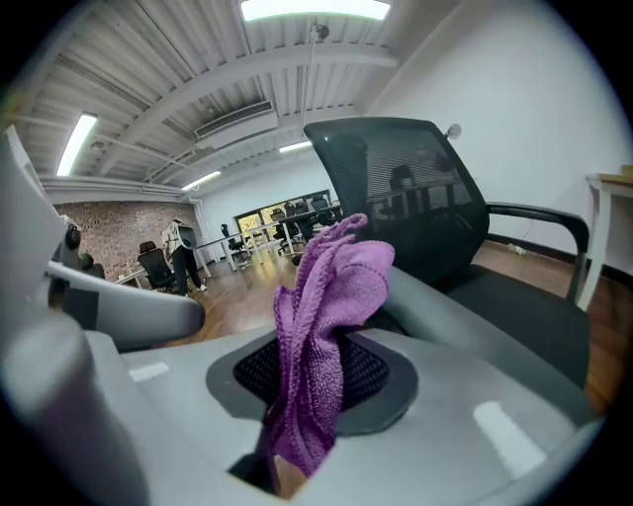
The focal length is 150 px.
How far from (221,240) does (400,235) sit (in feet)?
11.253

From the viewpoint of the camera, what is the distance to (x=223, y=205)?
4486 millimetres

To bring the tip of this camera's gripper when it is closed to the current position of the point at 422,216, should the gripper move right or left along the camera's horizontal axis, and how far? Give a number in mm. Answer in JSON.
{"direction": "right", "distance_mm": 258}

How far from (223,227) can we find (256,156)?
2.368 m

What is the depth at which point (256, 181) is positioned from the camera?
4.416m

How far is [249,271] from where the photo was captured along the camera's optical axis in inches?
107.14

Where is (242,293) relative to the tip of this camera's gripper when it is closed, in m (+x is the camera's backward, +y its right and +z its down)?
(-1.697, -0.903, 0.518)

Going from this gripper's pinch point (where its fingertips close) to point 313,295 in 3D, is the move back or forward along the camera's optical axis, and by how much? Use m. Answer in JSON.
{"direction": "back", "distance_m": 0.032}

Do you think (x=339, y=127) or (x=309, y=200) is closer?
(x=339, y=127)

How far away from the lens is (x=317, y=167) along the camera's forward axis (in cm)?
451.9

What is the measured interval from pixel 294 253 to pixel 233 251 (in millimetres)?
2710

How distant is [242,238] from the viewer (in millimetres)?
4035

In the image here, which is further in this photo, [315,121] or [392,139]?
[315,121]

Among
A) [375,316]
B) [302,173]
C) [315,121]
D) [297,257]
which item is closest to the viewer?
[375,316]

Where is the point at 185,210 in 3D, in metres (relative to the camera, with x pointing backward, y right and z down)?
(-3.929, -4.148, -1.249)

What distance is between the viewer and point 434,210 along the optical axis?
0.979ft

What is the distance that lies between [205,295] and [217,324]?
110.5 centimetres

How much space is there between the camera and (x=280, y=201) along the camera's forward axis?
475.2cm

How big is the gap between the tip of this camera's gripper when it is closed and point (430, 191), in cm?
40.7

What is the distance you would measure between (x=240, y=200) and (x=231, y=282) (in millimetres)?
3249

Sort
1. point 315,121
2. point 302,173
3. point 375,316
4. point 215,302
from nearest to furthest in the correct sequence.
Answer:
point 375,316, point 215,302, point 315,121, point 302,173

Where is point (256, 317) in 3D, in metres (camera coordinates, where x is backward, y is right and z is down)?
(-1.212, -0.497, 0.608)

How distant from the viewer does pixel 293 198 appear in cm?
477.0

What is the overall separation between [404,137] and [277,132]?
138.00 inches

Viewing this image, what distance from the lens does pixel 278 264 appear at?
8.765 ft

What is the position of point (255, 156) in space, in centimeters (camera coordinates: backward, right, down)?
(-396.0, -173.3, -281.9)

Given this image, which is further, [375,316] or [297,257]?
[297,257]
